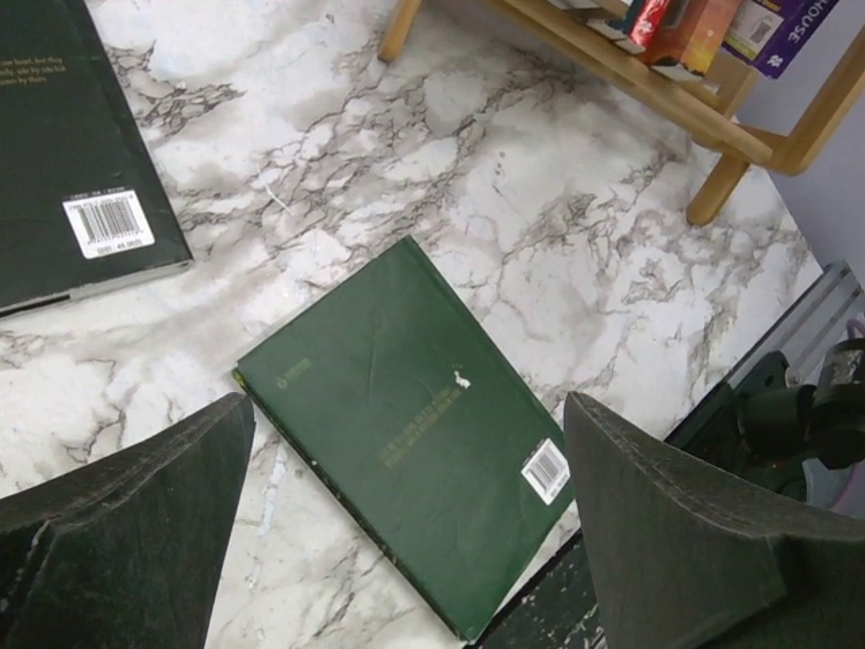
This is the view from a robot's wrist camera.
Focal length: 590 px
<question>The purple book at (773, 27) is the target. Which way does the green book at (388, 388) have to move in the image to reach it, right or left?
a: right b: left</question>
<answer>a</answer>
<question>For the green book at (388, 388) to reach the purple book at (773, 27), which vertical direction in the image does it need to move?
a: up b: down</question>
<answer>a</answer>
